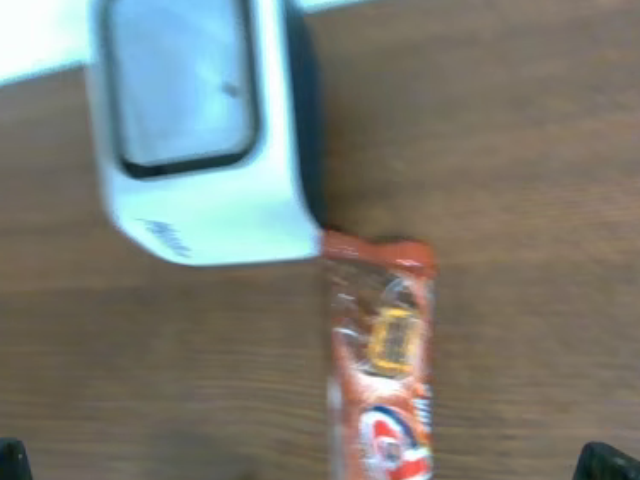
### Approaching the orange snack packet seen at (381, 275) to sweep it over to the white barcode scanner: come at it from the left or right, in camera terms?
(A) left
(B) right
B

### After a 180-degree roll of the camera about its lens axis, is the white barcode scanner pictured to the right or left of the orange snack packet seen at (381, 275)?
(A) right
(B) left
A

